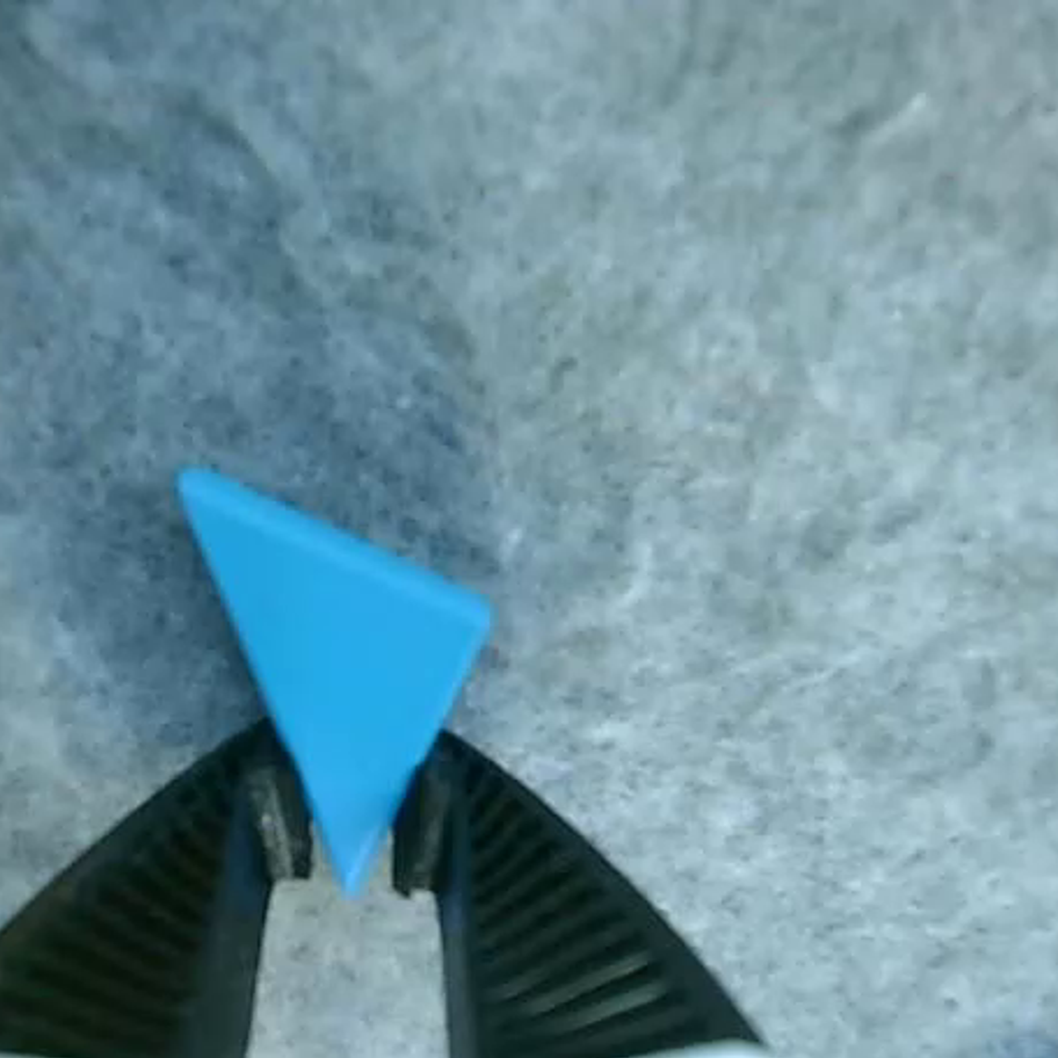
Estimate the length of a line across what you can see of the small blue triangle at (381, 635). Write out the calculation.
Actual size ≈ 2.4 cm
Edge pixels: (261, 686), (477, 595)
Size in pixels = √((477 − 261)² + (686 − 595)²) = 234 px
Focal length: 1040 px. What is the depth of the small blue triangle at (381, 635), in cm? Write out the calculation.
Depth = focal length × actual size ÷ size in pixels = 1040 × 2.4 ÷ 234 = 10.7 cm
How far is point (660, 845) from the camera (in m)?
0.126
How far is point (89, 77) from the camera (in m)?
0.103
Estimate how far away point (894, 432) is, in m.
0.115
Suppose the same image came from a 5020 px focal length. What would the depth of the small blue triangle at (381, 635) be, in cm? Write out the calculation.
Depth = focal length × actual size ÷ size in pixels = 5020 × 2.4 ÷ 234 = 51.5 cm
